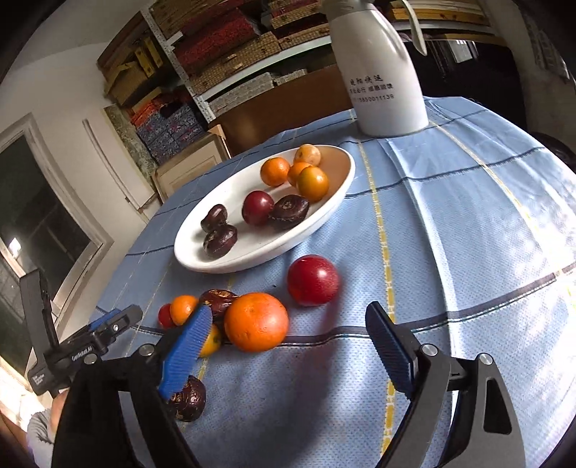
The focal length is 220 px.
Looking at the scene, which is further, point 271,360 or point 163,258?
point 163,258

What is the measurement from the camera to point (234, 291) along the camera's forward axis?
214 mm

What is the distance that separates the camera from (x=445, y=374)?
0.166ft

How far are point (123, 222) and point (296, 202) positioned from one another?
55.94 inches

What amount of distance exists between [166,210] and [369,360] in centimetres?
62.8

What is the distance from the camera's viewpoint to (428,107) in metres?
0.35

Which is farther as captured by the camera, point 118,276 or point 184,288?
point 118,276

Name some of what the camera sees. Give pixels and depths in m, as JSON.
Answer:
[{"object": "white thermos jug", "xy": [385, 72], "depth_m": 0.240}, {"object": "large orange", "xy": [256, 321], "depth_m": 0.137}, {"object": "white oval dish", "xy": [202, 252], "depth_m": 0.270}]

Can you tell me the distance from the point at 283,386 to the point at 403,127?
389 millimetres

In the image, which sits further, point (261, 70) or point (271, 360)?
point (261, 70)

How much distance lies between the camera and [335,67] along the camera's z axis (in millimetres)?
814

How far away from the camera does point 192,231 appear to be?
1.008 ft

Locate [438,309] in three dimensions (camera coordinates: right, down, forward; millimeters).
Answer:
(97, 42, 117)

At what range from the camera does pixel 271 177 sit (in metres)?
0.31

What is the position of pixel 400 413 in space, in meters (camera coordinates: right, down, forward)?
(0.061, 0.093, 0.084)

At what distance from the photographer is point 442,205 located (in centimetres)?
17.2

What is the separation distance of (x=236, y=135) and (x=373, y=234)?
46.43 inches

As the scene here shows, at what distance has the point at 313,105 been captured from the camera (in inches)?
38.04
